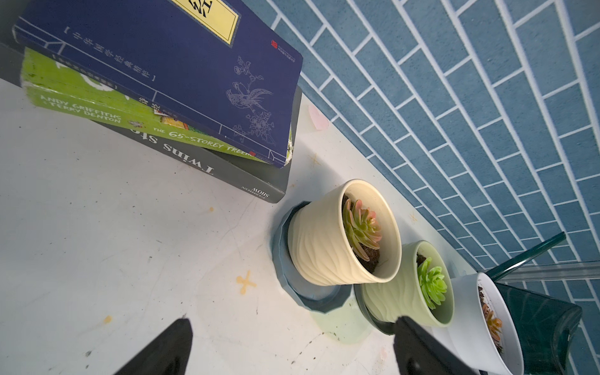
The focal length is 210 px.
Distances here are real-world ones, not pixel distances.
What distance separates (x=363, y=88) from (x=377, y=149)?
0.444 ft

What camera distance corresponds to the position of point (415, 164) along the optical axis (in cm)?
49.0

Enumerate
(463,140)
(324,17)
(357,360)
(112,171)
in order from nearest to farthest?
(112,171) → (357,360) → (324,17) → (463,140)

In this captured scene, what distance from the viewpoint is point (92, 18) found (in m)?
0.14

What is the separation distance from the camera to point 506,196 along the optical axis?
0.49 metres

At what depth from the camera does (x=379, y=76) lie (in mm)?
386

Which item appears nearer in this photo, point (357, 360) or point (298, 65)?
point (298, 65)

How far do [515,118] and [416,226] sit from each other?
10.19 inches

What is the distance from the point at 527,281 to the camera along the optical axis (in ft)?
2.09

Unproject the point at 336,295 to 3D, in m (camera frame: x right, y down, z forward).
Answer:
(0.048, 0.134, 0.275)

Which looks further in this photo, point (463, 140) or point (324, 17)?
point (463, 140)

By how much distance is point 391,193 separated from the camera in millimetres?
498

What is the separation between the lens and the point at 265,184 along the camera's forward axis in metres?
0.24

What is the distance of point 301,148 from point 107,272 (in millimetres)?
274

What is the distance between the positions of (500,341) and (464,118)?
13.37 inches

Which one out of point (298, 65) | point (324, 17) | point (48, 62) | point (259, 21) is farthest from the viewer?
point (324, 17)

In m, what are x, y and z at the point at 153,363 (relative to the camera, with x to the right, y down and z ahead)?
(-0.051, 0.057, 0.069)

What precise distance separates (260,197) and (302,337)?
0.531 feet

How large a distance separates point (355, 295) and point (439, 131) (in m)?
0.33

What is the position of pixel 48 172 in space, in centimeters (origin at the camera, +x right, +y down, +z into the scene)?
(-19.5, -1.1, 15.8)

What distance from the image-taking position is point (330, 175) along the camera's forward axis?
14.77 inches

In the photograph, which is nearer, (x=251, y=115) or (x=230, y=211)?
(x=251, y=115)

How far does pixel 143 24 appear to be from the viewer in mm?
163
